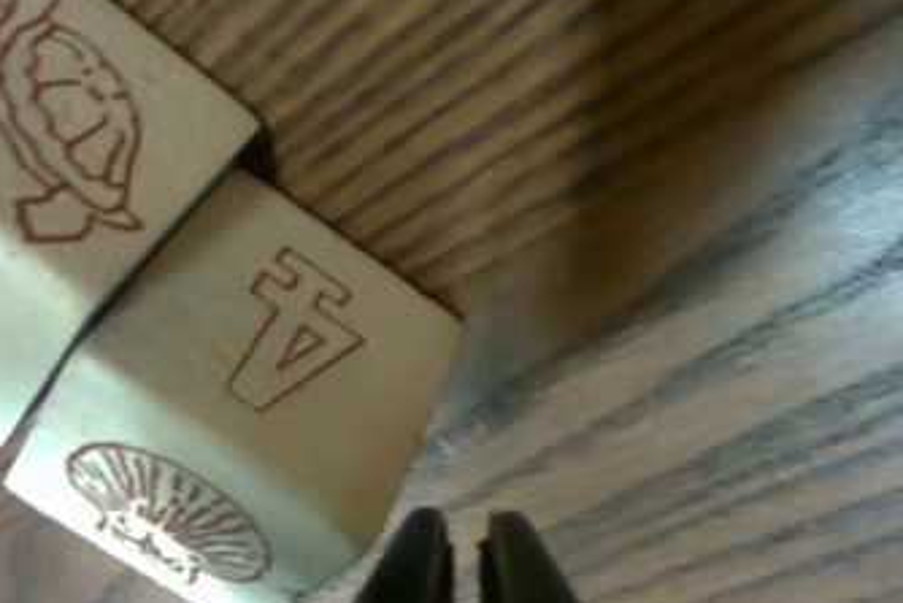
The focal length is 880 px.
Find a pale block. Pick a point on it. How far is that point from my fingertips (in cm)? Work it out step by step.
Where the fingertips would meet: pixel (460, 558), depth ≈ 9.5 cm
Pale block: pixel (233, 415), depth ≈ 7.4 cm
Ahead = object depth - fingertip depth = 7.4 - 9.5 = -2.1 cm
Right of the fingertips ≈ -1.9 cm
Down from the fingertips ≈ -2.0 cm
Straight-line distance = √(ahead² + right² + down²) = √((-2.1)² + (-1.9)² + (-2.0)²) = 3.5 cm
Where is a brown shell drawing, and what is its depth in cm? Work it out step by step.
Location: (166, 512)
Edge pixels: (72, 457), (265, 572)
Size in pixels = √((265 - 72)² + (572 - 457)²) = 225 px
Physical size ≈ 2.0 cm
Distance = focal length · physical size / size in pixels = 880 · 2.0 / 225 = 7.8 cm
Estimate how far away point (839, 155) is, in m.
0.075
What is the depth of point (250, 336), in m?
0.079
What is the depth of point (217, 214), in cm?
8.4
